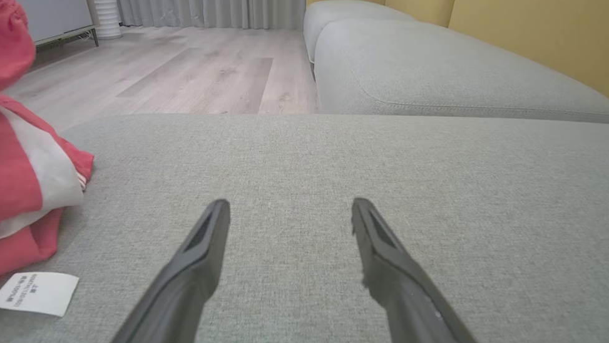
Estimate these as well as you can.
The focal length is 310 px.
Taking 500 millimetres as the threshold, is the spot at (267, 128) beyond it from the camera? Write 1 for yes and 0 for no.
0

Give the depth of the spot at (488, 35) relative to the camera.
117.5 centimetres

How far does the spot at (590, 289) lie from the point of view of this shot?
17.4 centimetres

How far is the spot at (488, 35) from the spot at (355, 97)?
85.1 centimetres

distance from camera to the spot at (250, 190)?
24.1 centimetres

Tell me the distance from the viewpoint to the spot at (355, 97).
65.9 centimetres

